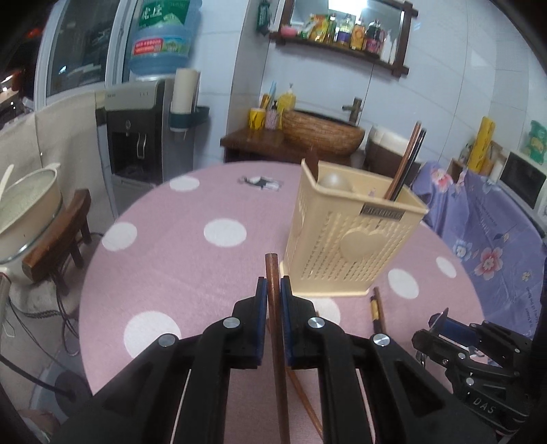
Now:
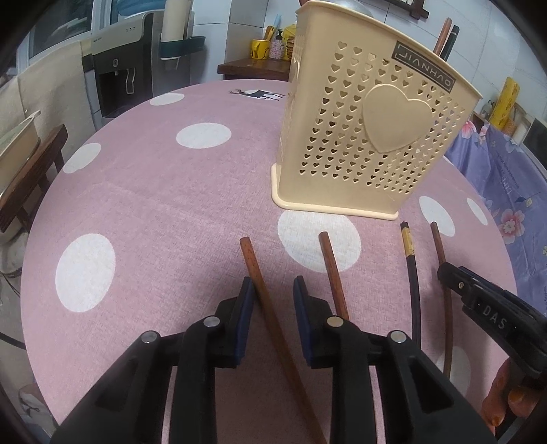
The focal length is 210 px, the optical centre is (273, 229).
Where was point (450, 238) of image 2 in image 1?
[413, 300]
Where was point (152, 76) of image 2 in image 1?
[161, 143]
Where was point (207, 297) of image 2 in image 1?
hidden
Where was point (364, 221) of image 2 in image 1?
[343, 300]
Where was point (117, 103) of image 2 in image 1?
[126, 162]
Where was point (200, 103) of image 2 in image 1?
[215, 195]
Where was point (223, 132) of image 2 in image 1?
[240, 231]
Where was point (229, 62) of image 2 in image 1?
[230, 134]
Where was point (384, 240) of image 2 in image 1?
[357, 311]
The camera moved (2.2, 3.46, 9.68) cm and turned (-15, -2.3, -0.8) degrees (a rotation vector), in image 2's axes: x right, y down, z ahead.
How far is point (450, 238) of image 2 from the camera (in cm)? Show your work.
In image 1: (413, 300)
Lens distortion: too large to triangulate
Estimated depth ≈ 19.3 cm
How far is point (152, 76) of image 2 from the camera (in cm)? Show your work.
In image 1: (161, 143)
Lens distortion: too large to triangulate
Estimated depth ≈ 47.4 cm
